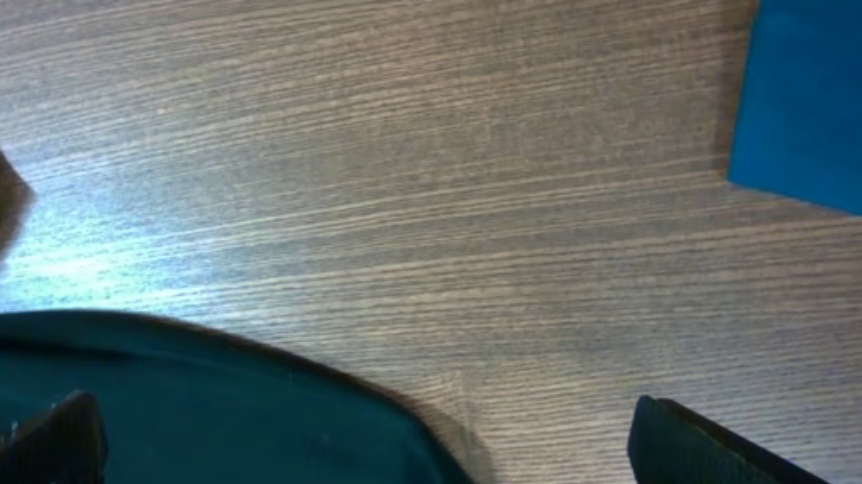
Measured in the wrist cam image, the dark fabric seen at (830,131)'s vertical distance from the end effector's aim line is 2.0 cm up.
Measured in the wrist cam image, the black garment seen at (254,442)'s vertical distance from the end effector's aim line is 10.4 cm down.
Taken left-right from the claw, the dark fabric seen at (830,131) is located 15.8 cm right.
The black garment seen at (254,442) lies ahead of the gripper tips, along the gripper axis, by 9.3 cm.
